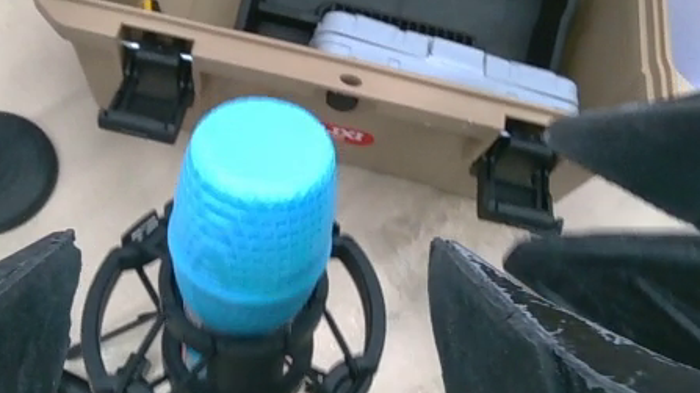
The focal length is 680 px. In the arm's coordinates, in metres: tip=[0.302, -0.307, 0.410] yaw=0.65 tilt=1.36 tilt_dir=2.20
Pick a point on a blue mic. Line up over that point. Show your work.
Blue mic: pixel (254, 196)
Spot straight below the gripper: (250, 282)
Error right in the image ≈ 0.000 m
Error up in the image ≈ 0.013 m
Image right, in the arm's axes = (cos(yaw), sin(yaw)) = (cos(0.65), sin(0.65)) = (0.796, 0.605)
Image up, in the arm's axes = (-sin(yaw), cos(yaw)) = (-0.605, 0.796)
Move = error right * image right + error up * image up = 0.000 * (0.796, 0.605) + 0.013 * (-0.605, 0.796) = (-0.008, 0.010) m
Target = tip + move = (0.302, -0.307) + (-0.008, 0.010) = (0.294, -0.297) m
Length of the move = sqrt((-0.008)^2 + 0.010^2) = 0.013 m
Lined up already (within 0.02 m)? 0.013 < 0.02, so yes
